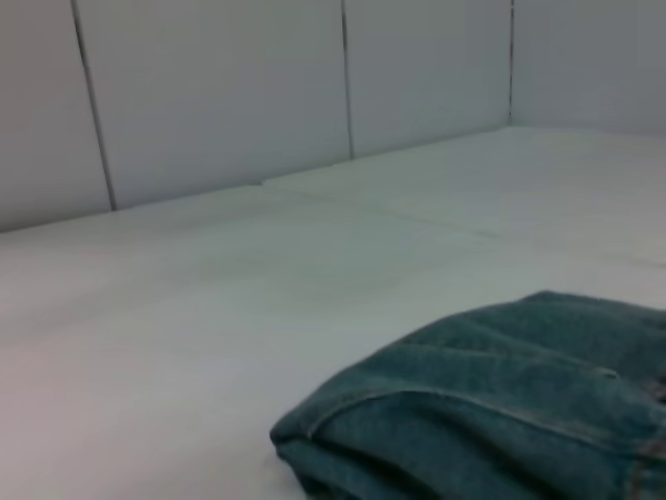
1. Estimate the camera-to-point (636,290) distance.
43.2 cm
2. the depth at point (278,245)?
60.6 cm
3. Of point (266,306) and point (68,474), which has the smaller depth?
point (68,474)
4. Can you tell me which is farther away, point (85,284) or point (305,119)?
point (305,119)
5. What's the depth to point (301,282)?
50.0 cm
